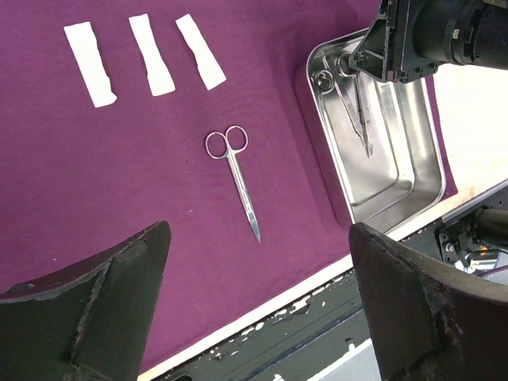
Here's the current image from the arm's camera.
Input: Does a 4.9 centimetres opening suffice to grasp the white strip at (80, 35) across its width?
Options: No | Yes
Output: Yes
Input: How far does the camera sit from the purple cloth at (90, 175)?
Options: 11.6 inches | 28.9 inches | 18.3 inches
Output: 11.6 inches
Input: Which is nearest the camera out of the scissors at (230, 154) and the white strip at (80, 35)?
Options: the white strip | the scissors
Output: the white strip
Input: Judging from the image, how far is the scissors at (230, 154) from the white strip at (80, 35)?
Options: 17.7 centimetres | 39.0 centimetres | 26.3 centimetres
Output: 17.7 centimetres
